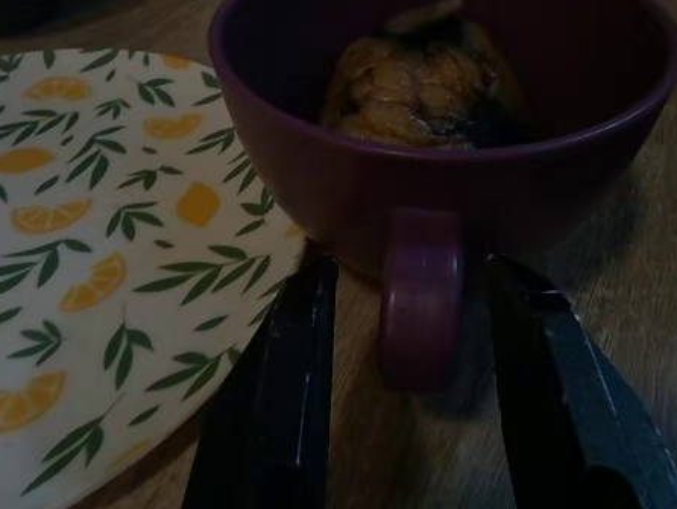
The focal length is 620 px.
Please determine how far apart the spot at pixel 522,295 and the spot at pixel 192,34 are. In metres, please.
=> 0.235
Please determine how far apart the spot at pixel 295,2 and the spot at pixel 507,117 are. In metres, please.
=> 0.064
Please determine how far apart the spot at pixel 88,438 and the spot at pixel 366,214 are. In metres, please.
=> 0.074
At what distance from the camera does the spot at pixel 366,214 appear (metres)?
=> 0.118
